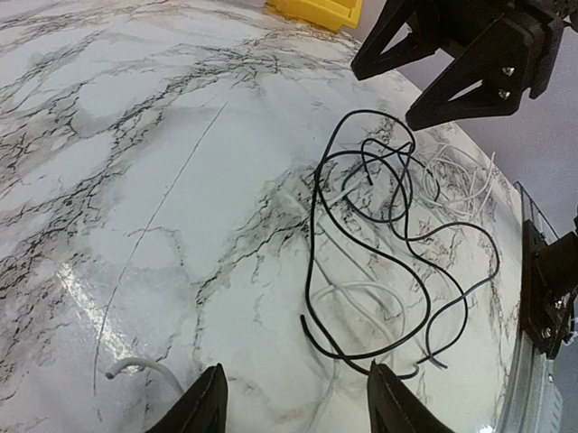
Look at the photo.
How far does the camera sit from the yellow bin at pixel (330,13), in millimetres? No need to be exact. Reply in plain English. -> Looking through the camera, the yellow bin is about 346 millimetres away.
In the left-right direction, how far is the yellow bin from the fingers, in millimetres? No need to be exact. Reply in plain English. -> To line the gripper up with the yellow bin, it needs to move 46 millimetres to the right.
